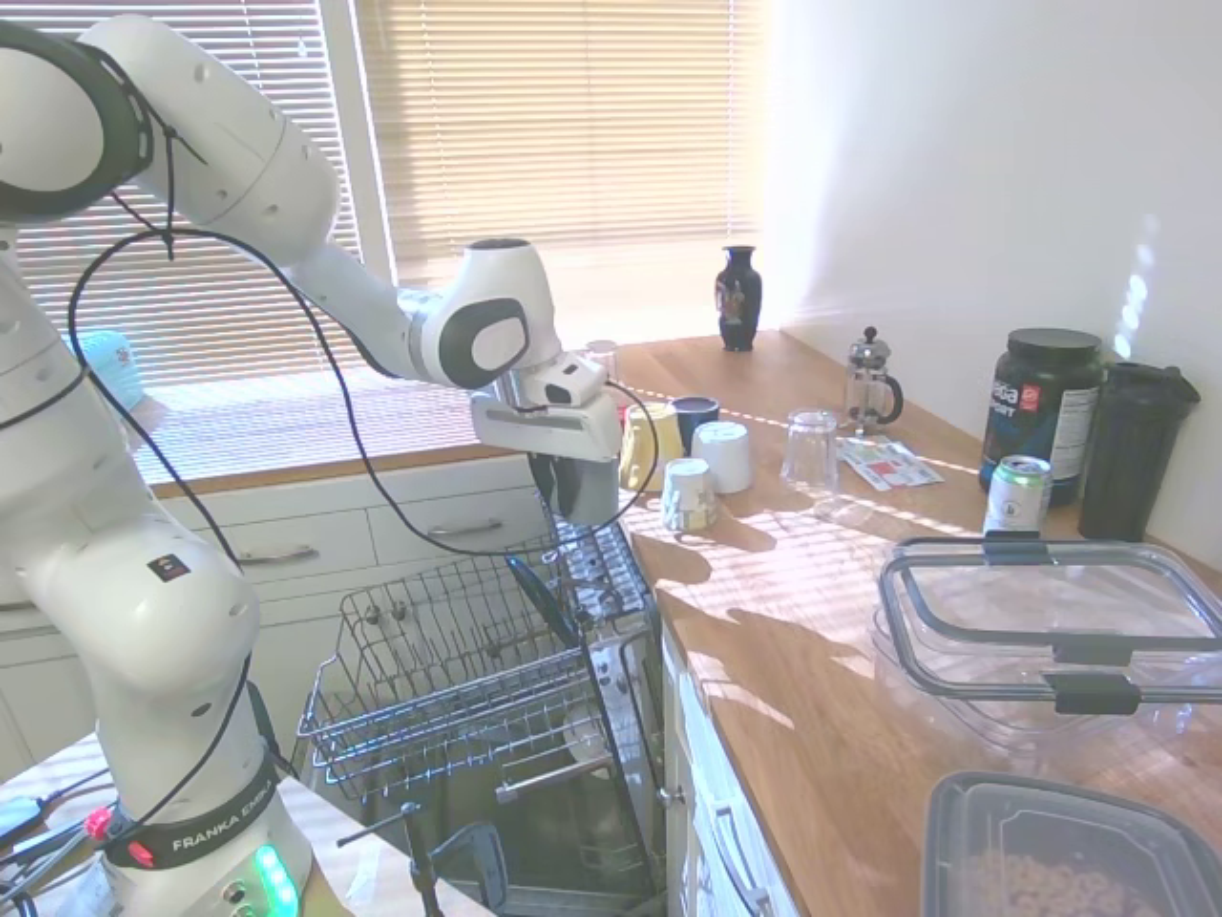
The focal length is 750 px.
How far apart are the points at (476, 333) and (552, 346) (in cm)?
12.5
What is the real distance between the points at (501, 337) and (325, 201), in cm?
21.6
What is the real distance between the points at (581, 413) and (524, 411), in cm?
7.7
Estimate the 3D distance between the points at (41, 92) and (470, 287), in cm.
38.9
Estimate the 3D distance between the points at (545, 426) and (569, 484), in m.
0.09
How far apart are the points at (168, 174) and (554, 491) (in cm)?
54.7
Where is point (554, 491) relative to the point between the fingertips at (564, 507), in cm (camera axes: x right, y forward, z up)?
-1.1, -1.6, 2.0
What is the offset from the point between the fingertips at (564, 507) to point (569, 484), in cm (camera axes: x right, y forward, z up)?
0.9, -2.9, 3.1
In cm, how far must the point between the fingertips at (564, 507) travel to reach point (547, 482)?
4.6
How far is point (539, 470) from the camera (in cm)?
93.1
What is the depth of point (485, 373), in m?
0.74
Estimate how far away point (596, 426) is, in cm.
82.7
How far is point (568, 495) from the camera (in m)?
0.94
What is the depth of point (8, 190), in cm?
39.5
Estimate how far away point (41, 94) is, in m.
0.39
